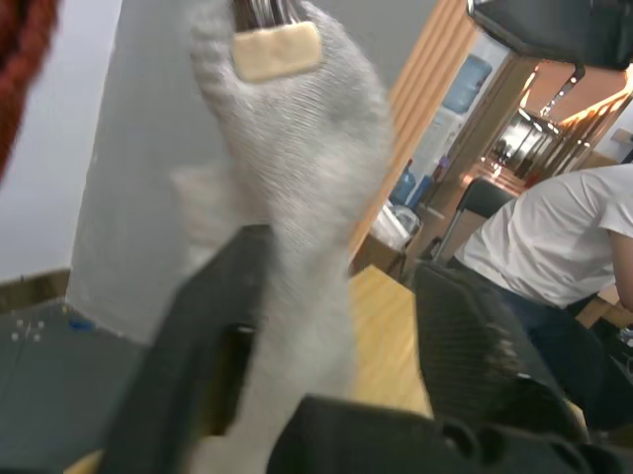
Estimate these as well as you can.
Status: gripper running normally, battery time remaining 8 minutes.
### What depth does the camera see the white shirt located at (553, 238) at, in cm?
approx. 92.8 centimeters

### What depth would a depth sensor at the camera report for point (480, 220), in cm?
approx. 109.2 centimeters

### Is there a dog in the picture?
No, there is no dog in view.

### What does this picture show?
A light grey, fuzzy piece of fabric hangs from a clip in front of dark gripper fingers, with a person in a white shirt sitting in the background of an indoor room.

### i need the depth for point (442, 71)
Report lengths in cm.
approx. 34.8 centimeters

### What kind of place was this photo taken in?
It was taken indoors, in a room that opens onto a lit corridor.

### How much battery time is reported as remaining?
8 minutes

